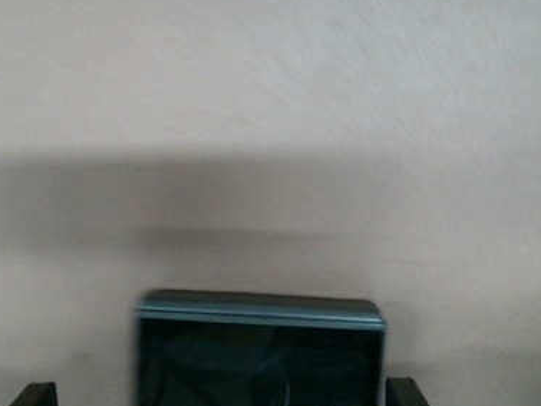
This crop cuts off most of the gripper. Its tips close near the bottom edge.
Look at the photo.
1. The gripper needs to line up with the phone at (257, 395); what side-to-side move does that take in centimetres? Digits only. Count right as positive.
1.0
